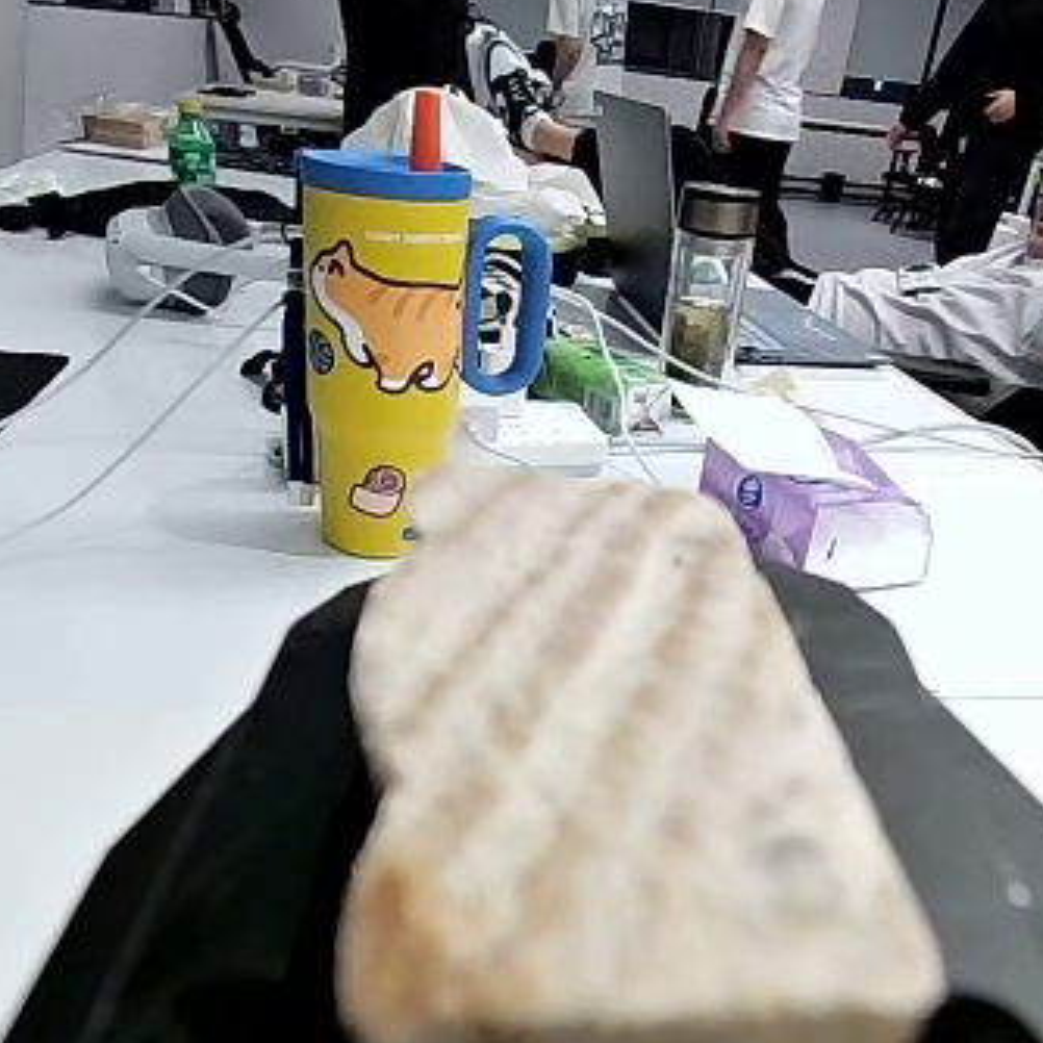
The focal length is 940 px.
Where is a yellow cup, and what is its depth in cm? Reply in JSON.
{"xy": [395, 248], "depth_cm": 45.5}
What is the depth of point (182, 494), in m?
0.581
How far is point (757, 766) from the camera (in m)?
0.065
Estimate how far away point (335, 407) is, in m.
0.494
